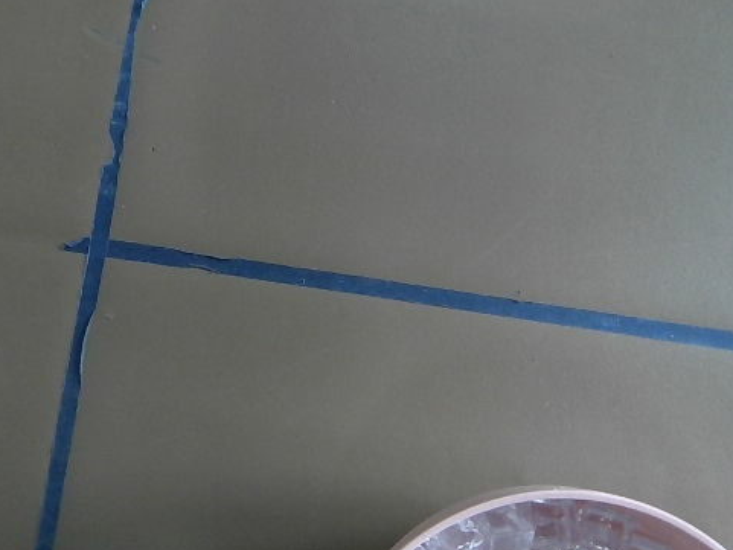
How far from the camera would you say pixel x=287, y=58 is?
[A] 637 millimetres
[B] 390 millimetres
[B]

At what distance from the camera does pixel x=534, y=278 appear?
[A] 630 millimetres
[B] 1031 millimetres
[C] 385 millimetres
[C]

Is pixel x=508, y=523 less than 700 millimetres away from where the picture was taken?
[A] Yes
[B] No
[A]

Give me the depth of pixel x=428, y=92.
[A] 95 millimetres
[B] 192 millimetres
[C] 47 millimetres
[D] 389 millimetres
[D]

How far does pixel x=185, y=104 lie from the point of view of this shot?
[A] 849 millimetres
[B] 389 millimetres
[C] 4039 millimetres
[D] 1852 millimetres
[B]

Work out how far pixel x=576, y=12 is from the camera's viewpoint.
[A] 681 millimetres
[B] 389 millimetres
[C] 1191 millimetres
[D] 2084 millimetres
[B]

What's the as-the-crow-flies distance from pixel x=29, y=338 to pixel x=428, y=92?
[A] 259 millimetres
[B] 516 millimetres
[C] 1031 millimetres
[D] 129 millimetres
[A]

